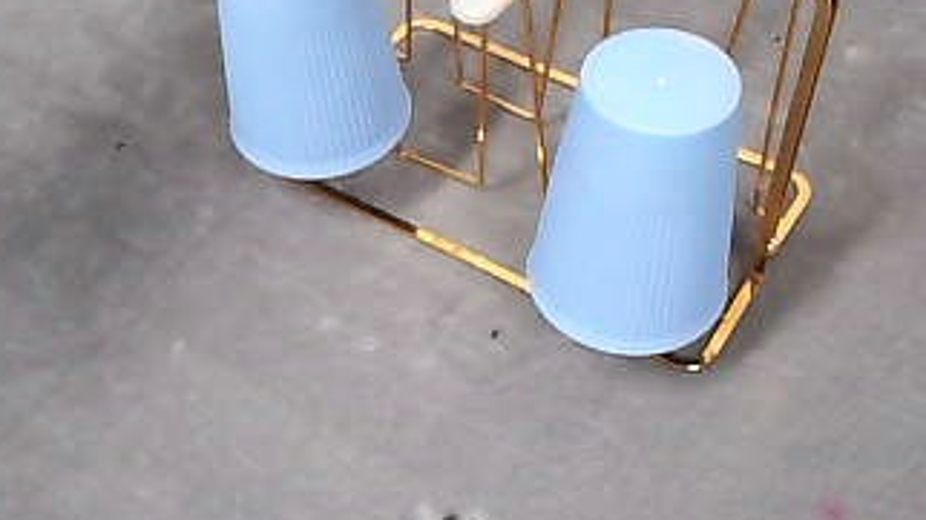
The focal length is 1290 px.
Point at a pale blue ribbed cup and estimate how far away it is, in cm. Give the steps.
Position in the image: (320, 104)
Opposite edges: (223, 34), (386, 16)
Size in the image = sqrt((386 - 223)^2 + (34 - 16)^2) = 164 px
Actual size: about 6.6 cm
Depth = focal length * actual size / size in the image = 1290 * 6.6 / 164 = 51.9 cm
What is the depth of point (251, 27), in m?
0.513
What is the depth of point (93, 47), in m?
0.674
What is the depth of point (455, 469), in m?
0.528
